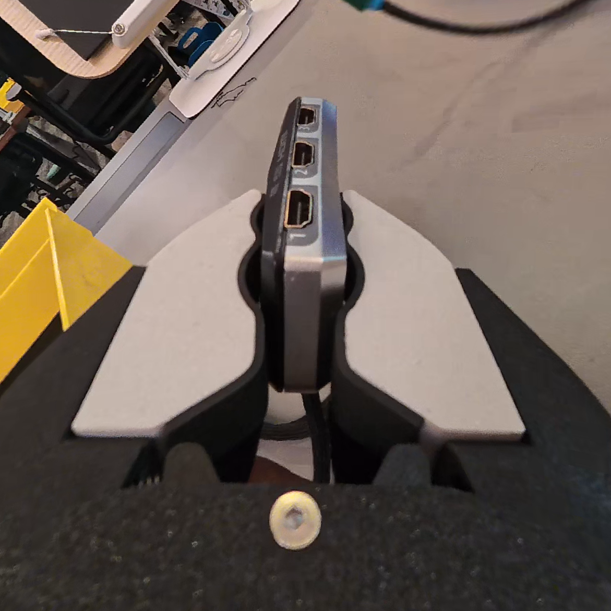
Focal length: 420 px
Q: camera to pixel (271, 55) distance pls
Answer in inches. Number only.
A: 18.2
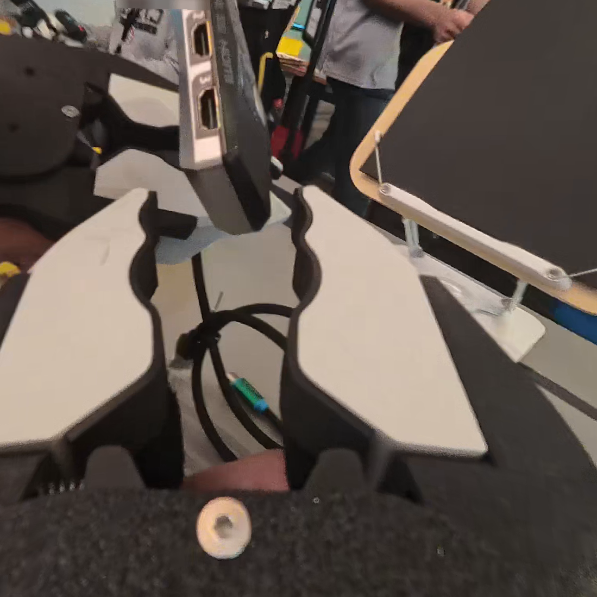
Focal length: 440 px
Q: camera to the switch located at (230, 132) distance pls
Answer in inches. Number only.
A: 4.2
